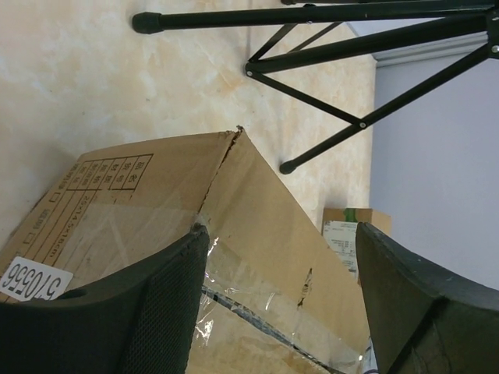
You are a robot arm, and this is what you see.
To protect a centred gripper from the white shipping label at (x=32, y=280), on which side should a bumper pad go, right or left?
left
As the wrist camera sees it, which direction, left or right, takes the gripper away from contact with the white shipping label at (x=32, y=280)?
right
Want the smaller brown cardboard express box at (x=146, y=187) closer to the image centre? Push it from which side, left or right?
left
